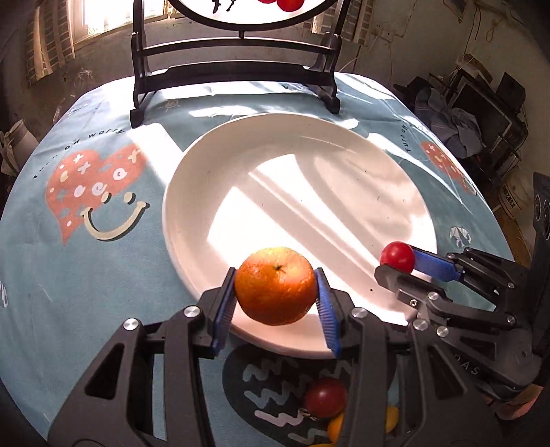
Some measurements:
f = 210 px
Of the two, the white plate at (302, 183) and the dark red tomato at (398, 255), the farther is the white plate.
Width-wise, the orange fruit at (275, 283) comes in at 42 mm.
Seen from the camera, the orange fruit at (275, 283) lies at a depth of 97 mm.
